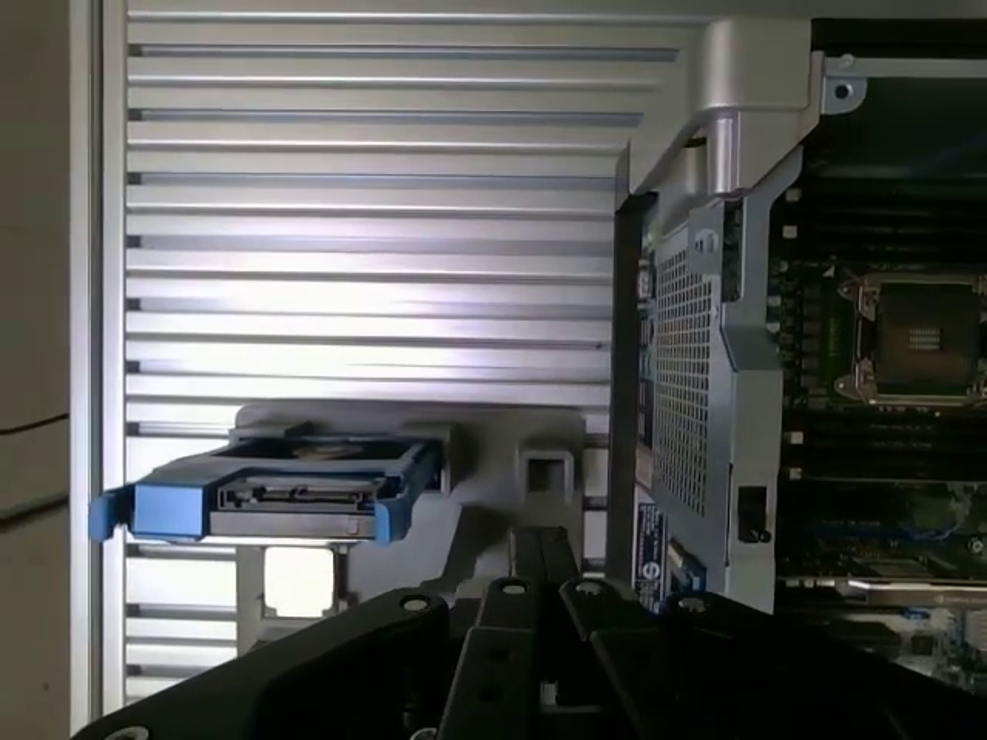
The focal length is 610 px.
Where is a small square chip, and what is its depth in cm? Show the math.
Location: (927, 343)
Edge pixels: (926, 284), (926, 393)
Apparent size = 393 - 284 = 109 px
True size ≈ 6.3 cm
Depth = focal length × true size / apparent size = 610 × 6.3 / 109 = 35.3 cm
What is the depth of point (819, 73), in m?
0.204
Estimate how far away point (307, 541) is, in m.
0.234
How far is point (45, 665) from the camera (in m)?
1.254
